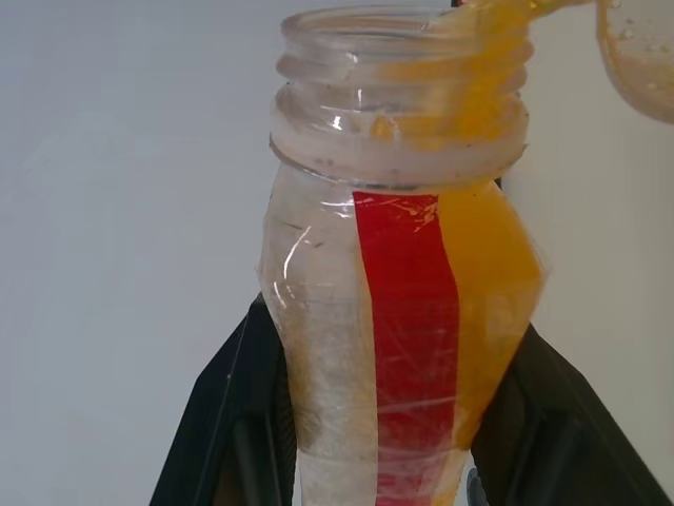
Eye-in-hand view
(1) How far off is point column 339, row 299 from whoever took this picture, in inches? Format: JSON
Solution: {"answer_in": 2.4}
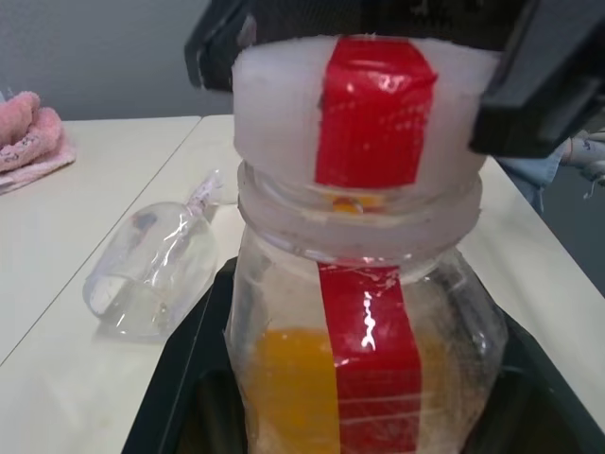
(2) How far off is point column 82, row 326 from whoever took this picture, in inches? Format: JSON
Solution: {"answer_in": 10.7}
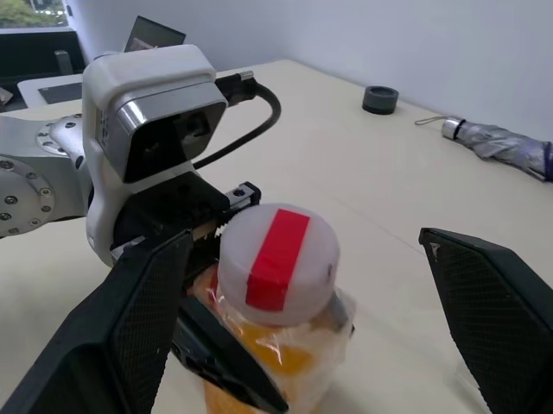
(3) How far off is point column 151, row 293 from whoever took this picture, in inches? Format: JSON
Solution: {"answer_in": 2.8}
